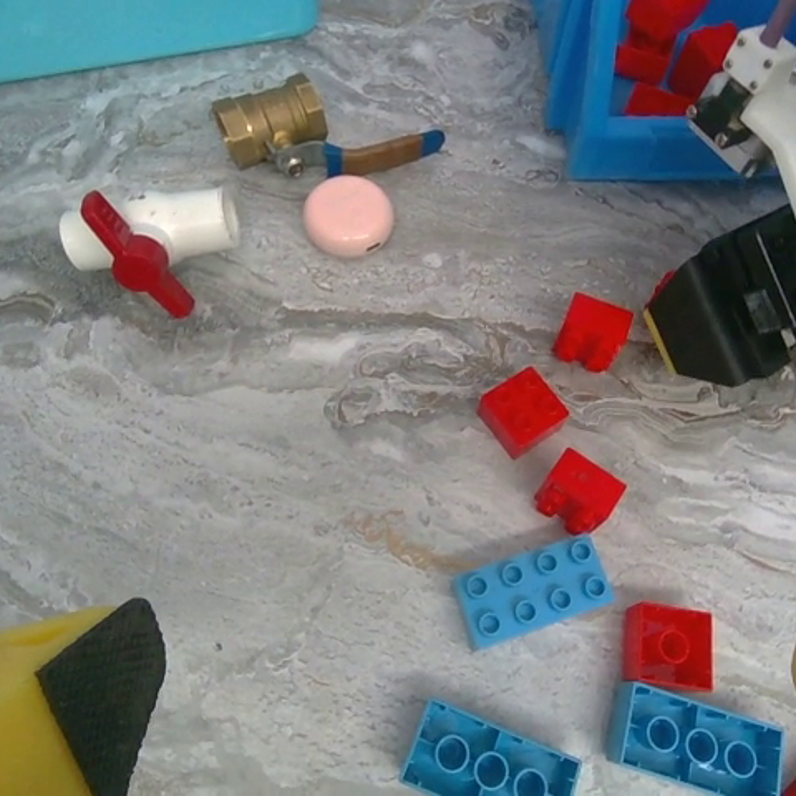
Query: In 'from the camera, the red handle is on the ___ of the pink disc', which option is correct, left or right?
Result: Left
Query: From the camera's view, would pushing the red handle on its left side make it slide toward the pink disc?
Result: Yes
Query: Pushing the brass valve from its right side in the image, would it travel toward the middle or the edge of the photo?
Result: The edge
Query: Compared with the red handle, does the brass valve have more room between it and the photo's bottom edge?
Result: Yes
